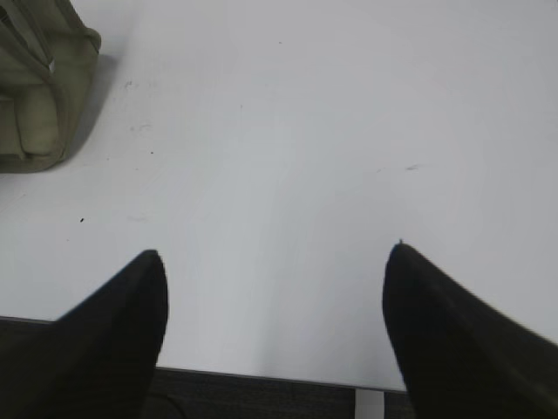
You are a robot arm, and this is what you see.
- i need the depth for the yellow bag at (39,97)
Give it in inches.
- 14.2 inches
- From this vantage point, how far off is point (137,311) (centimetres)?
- 9.8 centimetres
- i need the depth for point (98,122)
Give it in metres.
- 0.416 metres
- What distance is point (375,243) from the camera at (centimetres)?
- 35.3 centimetres
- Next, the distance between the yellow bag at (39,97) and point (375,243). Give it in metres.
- 0.305 metres
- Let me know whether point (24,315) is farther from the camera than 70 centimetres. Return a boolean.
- false
